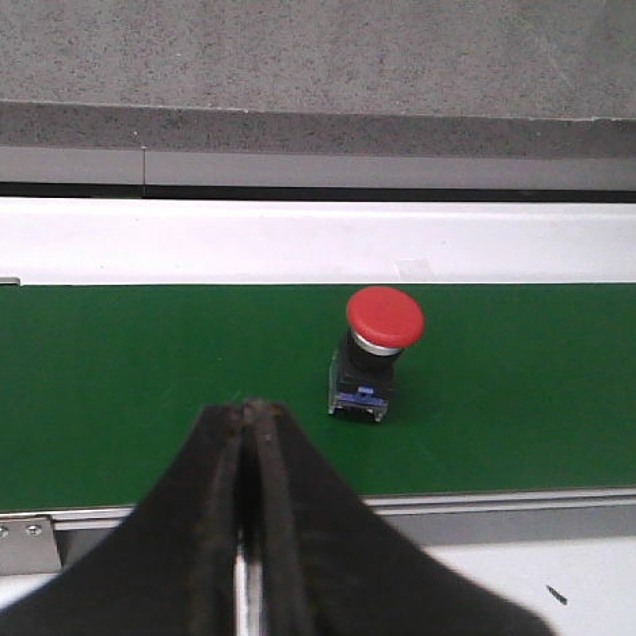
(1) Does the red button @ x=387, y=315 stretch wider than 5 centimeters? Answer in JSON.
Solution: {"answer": false}
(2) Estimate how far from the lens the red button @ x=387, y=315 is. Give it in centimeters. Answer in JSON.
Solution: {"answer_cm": 34.0}
